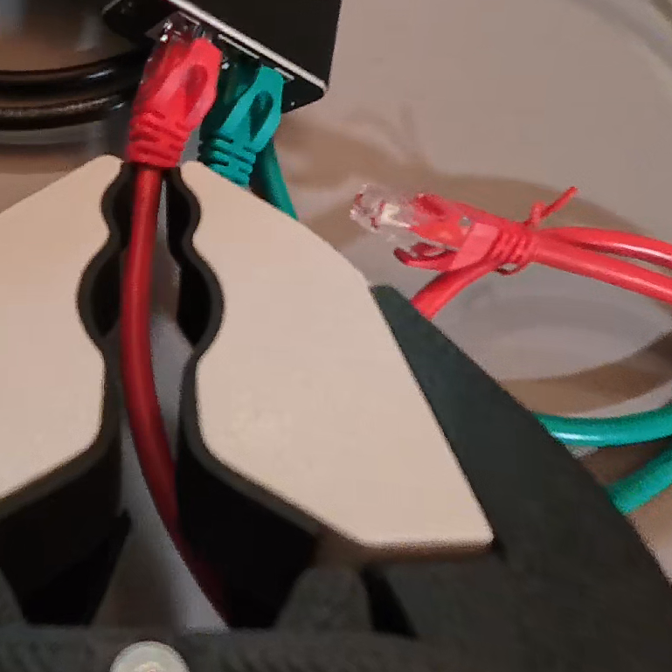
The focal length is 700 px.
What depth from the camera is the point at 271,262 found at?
0.101 m

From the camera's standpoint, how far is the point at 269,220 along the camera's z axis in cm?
10.9

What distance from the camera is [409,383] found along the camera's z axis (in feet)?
0.291

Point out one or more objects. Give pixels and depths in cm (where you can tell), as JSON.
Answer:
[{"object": "green plug", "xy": [243, 114], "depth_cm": 14.0}, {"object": "red cord", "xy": [143, 318]}, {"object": "red plug", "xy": [173, 91], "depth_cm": 12.8}]

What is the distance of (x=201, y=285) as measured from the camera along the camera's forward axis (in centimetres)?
9.9

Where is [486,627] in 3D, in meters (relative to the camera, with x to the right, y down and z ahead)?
(0.011, 0.023, 0.069)

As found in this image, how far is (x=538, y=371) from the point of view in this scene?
199 millimetres

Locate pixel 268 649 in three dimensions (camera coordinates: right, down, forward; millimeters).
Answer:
(-6, 23, 59)

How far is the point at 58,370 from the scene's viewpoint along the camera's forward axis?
0.078 meters

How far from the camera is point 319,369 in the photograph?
8.7 cm

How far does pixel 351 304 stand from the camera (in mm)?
97
